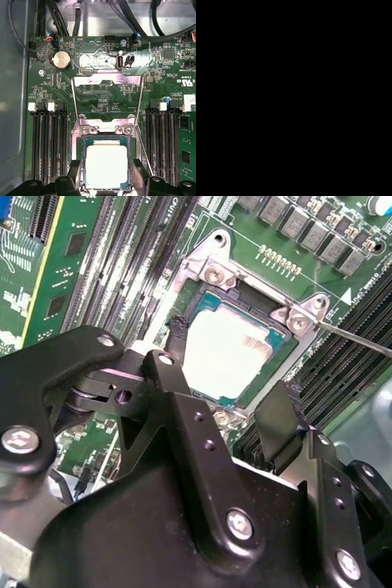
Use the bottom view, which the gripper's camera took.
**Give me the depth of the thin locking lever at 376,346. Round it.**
About 12 centimeters.

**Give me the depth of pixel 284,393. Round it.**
About 14 centimeters.

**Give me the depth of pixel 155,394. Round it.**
About 10 centimeters.

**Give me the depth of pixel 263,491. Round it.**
About 8 centimeters.

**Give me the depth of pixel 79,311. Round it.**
About 16 centimeters.

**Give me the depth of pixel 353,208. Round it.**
About 13 centimeters.

